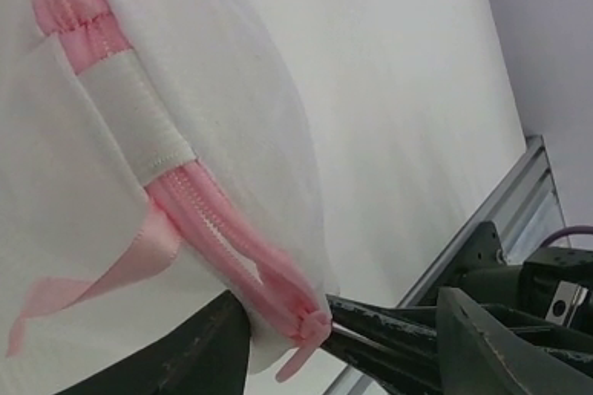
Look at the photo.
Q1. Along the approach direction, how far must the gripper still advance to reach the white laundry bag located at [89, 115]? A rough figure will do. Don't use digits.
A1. thirteen millimetres

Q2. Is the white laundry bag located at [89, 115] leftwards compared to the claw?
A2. yes

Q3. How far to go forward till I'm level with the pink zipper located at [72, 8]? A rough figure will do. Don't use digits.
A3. twenty-six millimetres

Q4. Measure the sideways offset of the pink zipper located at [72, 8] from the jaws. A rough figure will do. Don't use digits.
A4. left fifty-three millimetres

